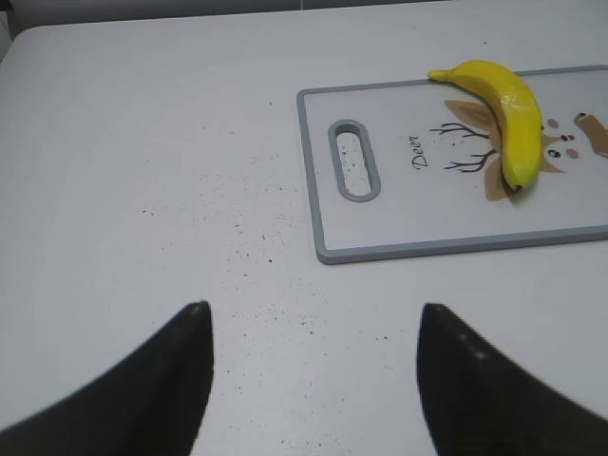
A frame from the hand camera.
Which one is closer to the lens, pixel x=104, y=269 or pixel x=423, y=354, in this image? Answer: Looks like pixel x=423, y=354.
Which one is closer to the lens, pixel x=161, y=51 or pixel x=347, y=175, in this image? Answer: Looks like pixel x=347, y=175.
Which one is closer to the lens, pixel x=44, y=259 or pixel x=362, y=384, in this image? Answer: Looks like pixel x=362, y=384.
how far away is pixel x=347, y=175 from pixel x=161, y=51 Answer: That's roughly 27.8cm.
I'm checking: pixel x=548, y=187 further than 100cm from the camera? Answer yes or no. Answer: No
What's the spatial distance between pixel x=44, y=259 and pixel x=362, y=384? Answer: The distance is about 25.8cm.
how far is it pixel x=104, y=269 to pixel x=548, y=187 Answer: Looks like 36.2cm.
